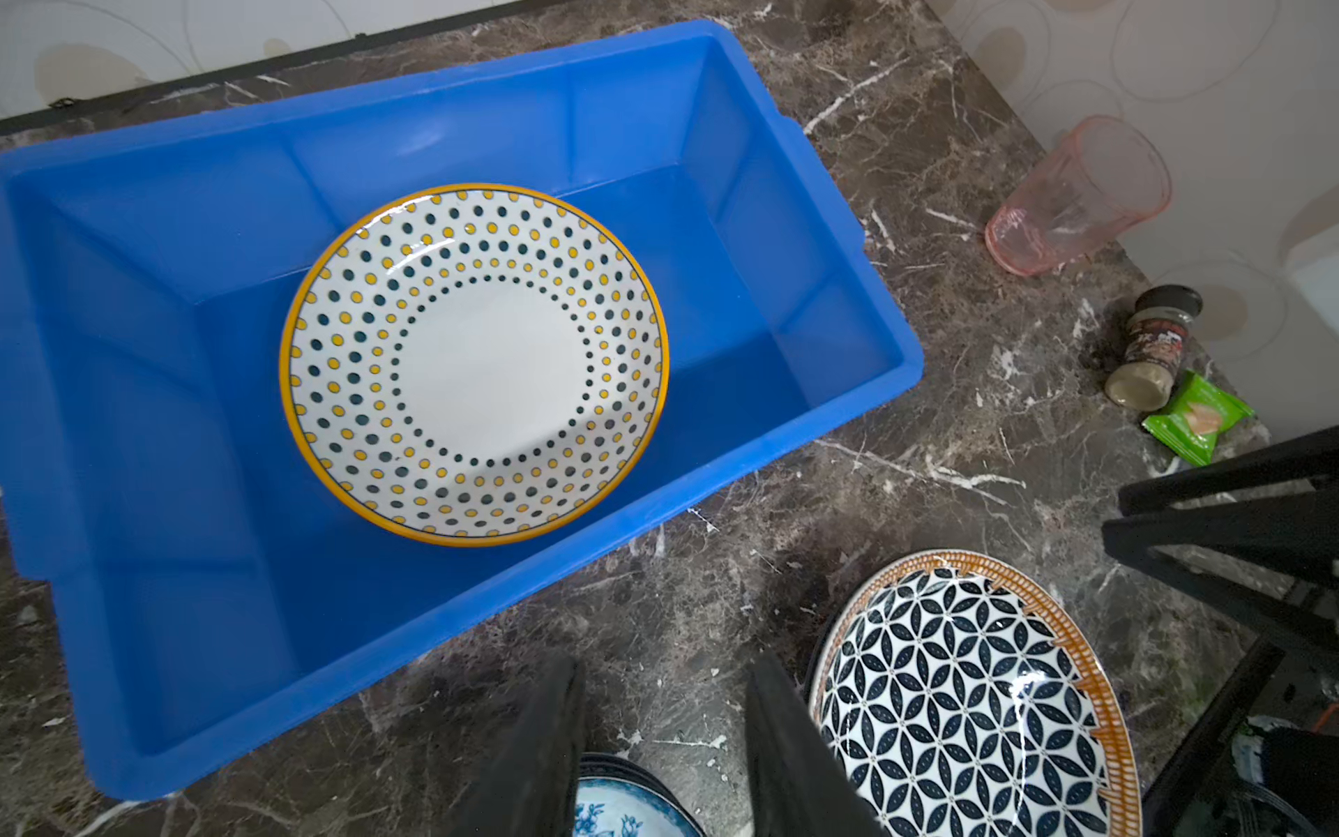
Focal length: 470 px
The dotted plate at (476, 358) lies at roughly 28 centimeters from the camera.
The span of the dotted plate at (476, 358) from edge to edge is 20 centimeters.
